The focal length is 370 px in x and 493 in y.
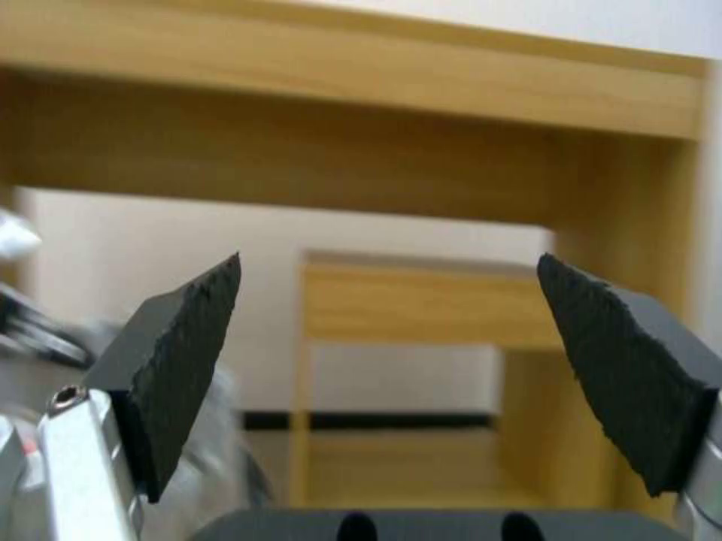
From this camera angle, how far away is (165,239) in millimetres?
1126

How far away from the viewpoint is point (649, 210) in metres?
0.644

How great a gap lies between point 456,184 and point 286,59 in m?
0.456

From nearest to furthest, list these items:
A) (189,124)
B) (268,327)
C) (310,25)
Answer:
(310,25) < (189,124) < (268,327)

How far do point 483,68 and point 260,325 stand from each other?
2.945 feet

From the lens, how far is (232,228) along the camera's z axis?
1138mm

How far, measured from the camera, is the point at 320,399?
3.939 ft

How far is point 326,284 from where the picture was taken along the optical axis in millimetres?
555

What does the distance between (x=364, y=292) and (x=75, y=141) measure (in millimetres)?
657

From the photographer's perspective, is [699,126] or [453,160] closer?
[699,126]

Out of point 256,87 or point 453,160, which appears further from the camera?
point 453,160

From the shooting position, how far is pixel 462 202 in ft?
2.706

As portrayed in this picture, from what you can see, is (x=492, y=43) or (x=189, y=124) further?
(x=189, y=124)

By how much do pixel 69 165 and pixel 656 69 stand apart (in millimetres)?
1052

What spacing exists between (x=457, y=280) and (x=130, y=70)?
1.693 ft

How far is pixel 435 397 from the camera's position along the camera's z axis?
1226 millimetres

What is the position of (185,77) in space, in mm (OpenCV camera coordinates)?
(-240, -192, 490)

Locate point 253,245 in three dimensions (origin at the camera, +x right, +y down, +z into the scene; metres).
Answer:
(-0.343, -0.053, 1.147)

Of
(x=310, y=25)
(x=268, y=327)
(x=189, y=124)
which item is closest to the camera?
(x=310, y=25)

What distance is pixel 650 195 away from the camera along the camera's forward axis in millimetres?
642

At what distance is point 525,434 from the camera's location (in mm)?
846

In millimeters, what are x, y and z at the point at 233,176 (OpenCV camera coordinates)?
(-275, -145, 776)

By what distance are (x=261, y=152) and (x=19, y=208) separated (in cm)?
50.6
